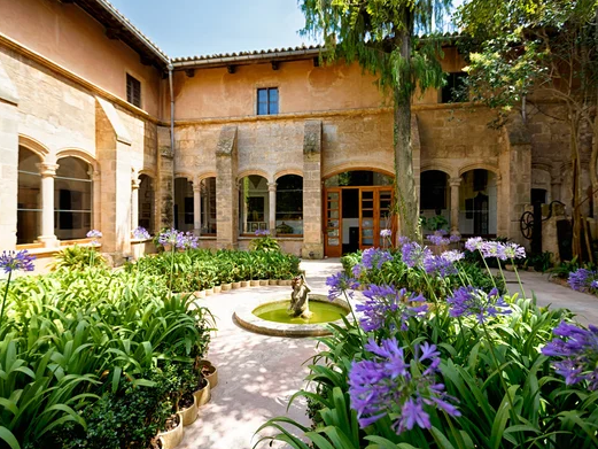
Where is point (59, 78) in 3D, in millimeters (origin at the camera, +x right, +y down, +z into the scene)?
(-5973, -3628, 7810)

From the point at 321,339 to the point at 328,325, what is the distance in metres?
0.43

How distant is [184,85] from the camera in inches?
464

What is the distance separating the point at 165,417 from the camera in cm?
207

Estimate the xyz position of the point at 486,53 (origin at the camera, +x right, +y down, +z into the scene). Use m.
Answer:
(4.29, -3.92, 7.17)

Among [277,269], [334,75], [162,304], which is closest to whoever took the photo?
[162,304]

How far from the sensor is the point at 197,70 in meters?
11.7

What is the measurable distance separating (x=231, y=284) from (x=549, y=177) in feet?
33.6

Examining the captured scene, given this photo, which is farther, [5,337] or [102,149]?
[102,149]

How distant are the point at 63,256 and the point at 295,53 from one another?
869cm

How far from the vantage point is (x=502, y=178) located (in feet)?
32.0

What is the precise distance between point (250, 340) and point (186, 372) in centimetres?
160

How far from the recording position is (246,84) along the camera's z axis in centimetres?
1140

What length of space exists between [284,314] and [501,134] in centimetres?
906

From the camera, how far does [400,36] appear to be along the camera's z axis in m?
8.22

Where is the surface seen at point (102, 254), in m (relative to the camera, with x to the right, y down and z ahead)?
(-5.39, 0.82, 8.60)

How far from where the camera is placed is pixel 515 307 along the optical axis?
2689 mm

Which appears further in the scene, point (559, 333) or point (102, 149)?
point (102, 149)

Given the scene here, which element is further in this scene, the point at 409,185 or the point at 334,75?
the point at 334,75

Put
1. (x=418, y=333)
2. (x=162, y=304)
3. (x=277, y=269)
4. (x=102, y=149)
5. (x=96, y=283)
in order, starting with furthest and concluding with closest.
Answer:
(x=102, y=149) → (x=277, y=269) → (x=96, y=283) → (x=162, y=304) → (x=418, y=333)

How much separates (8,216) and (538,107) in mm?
13900

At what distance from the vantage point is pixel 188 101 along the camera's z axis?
11774mm

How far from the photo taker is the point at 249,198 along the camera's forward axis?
605 inches
